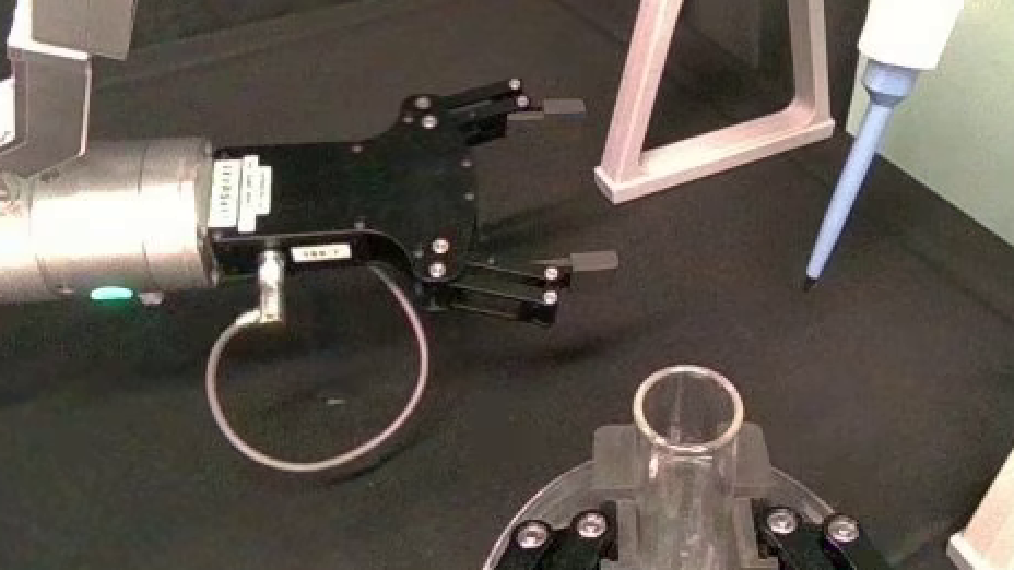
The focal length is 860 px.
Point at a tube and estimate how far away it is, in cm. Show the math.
Location: (685, 509)
Opposite edges: (637, 495), (733, 495)
Size in the image = 733 − 637 = 96 px
Actual size ≈ 1.7 cm
Depth = focal length × actual size ÷ size in the image = 860 × 1.7 ÷ 96 = 15.2 cm
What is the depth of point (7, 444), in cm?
36.9
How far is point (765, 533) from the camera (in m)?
0.147
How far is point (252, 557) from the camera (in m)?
0.328
